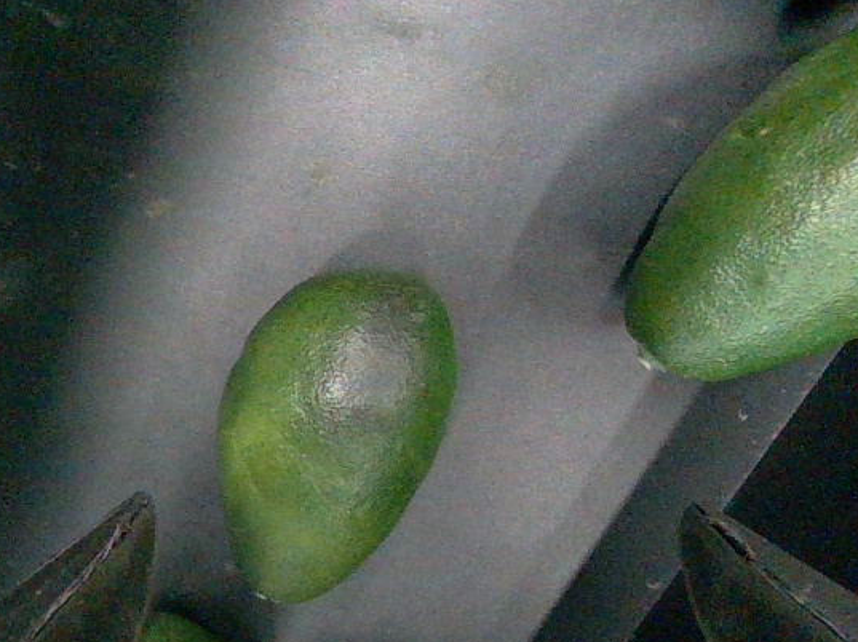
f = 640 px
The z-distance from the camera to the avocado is 140 mm.
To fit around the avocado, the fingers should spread 53 mm.
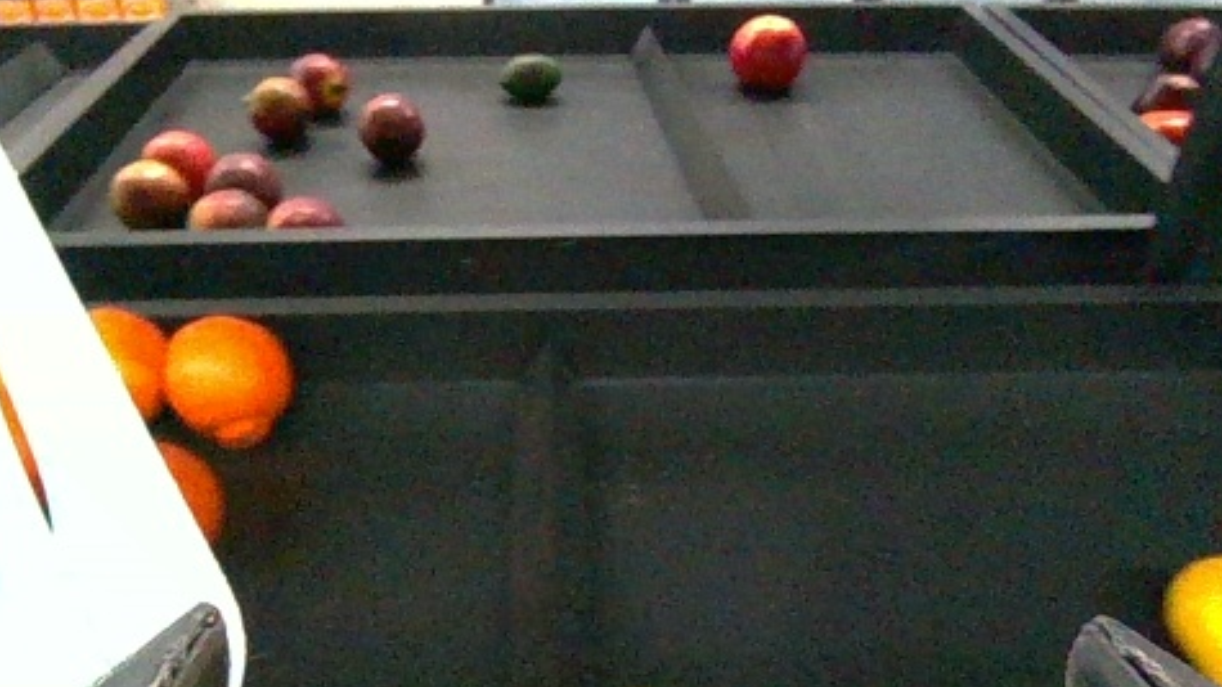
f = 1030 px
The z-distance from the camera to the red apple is 1140 mm.
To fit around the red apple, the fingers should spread 87 mm.
